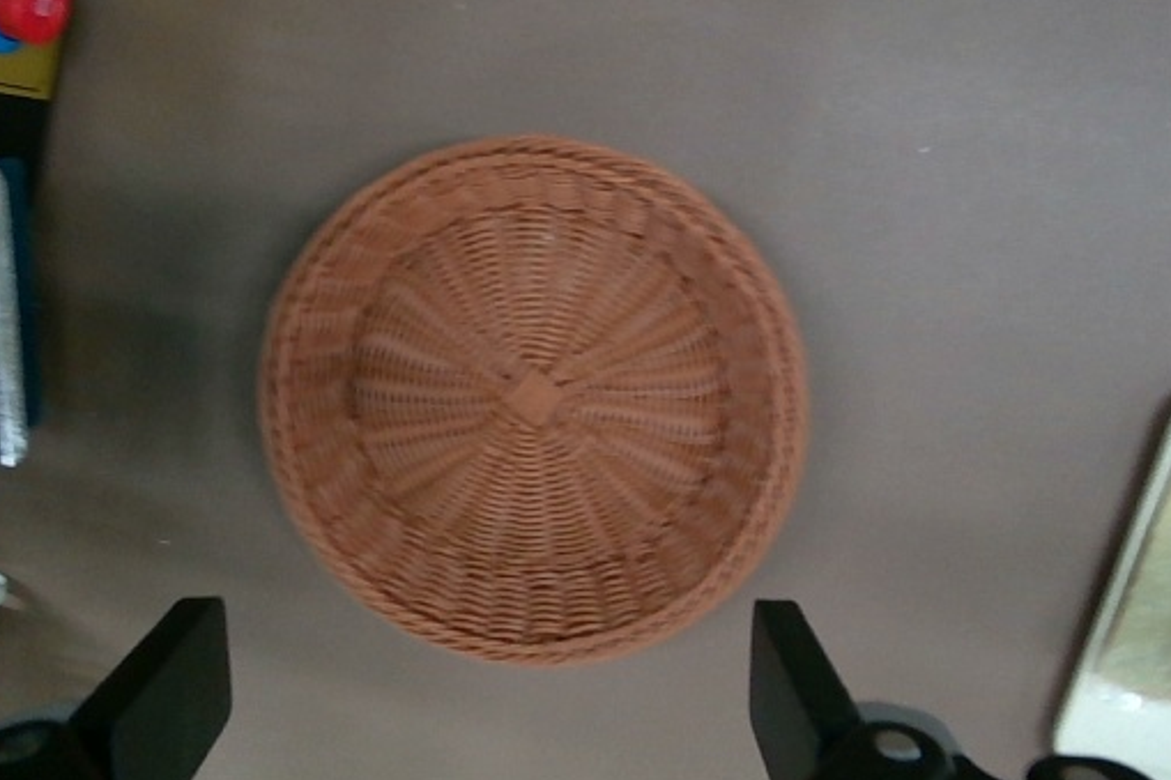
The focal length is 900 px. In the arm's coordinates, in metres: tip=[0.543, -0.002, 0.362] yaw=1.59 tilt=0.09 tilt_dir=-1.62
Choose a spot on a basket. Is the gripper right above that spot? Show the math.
Basket: pixel (532, 399)
Going straight down, the gripper lands at: (590, 320)
Gap right in the picture ≈ -0.034 m
Gap up in the picture ≈ -0.047 m
Picture right, in the arm's axes = (cos(yaw), sin(yaw)) = (cos(1.59), sin(1.59)) = (-0.019, 1.000)
Picture up, in the arm's axes = (-sin(yaw), cos(yaw)) = (-1.000, -0.019)
Move = gap right × picture right + gap up × picture up = -0.034 × (-0.019, 1.000) + (-0.047) × (-1.000, -0.019) = (0.048, -0.033) m
Goal = tip + move = (0.543, -0.002) + (0.048, -0.033) = (0.591, -0.035) m
Length of the move = √(0.048² + (-0.033)²) = 0.058 m
Lined up (within 0.02 m)? 0.058 ≥ 0.02, so no
